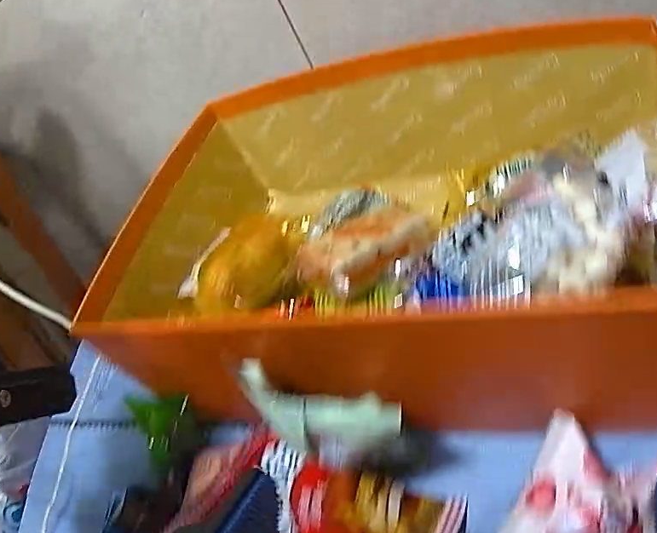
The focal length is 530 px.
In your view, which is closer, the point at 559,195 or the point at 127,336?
the point at 559,195

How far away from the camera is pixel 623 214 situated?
0.653 ft

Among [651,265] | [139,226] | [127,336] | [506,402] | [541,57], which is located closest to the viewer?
[651,265]

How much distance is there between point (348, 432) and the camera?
0.664ft

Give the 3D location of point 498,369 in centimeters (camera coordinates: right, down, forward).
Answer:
(6.5, 4.0, 19.3)

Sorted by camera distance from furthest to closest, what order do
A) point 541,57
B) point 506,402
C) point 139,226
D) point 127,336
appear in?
point 139,226 → point 541,57 → point 127,336 → point 506,402

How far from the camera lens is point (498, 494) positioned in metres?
0.228

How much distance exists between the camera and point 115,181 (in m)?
0.662

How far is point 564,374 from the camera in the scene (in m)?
0.183

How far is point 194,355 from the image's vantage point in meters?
0.255

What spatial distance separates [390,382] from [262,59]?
366mm

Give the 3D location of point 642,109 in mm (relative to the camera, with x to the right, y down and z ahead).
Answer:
(197, -111, 289)

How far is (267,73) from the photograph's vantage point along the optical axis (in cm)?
48.7

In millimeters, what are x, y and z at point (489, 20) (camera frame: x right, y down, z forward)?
(119, -207, 386)

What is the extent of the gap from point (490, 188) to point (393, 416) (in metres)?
0.173

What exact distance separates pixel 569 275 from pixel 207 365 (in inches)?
7.06

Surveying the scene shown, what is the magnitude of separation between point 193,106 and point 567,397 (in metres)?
0.480

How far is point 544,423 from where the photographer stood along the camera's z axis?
225 millimetres

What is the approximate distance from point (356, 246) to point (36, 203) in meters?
0.652

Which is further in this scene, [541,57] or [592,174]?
[541,57]

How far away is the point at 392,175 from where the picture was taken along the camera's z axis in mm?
411

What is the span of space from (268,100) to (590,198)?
25.6 cm
